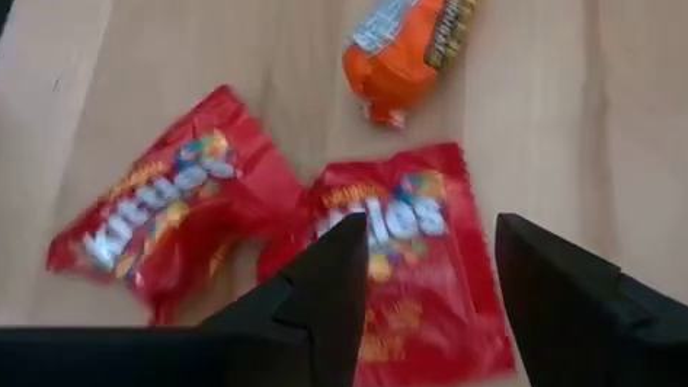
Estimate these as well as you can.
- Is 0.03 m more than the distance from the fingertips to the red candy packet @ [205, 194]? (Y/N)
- N
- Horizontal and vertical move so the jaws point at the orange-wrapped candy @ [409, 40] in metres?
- Left 0.005 m and up 0.035 m
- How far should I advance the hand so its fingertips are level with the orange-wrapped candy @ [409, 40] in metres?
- 0.053 m
